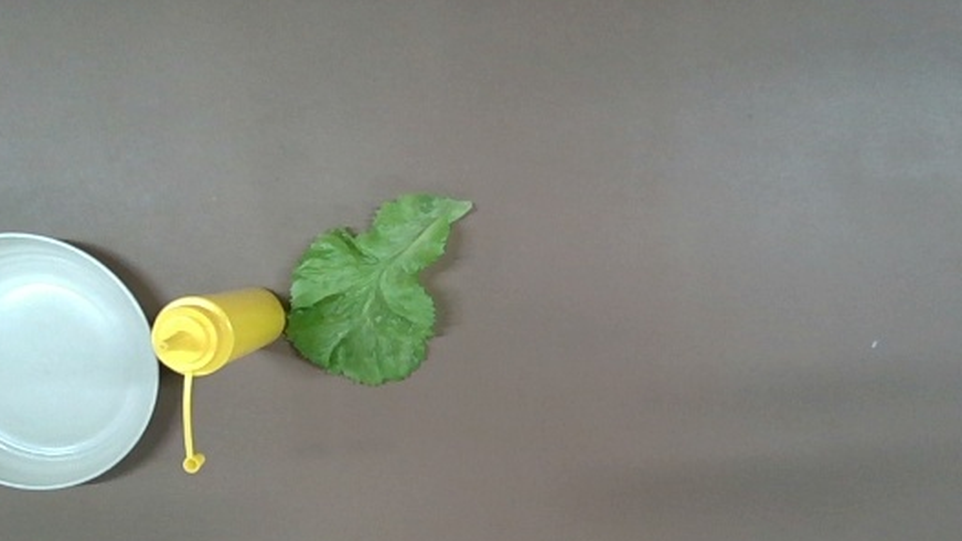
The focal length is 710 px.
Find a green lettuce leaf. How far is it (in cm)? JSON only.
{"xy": [361, 309], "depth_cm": 53.9}
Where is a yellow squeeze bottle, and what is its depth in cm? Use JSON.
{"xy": [211, 331], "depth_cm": 40.9}
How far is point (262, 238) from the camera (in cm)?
54.5
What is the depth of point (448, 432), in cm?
57.1
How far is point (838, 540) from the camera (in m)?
0.591
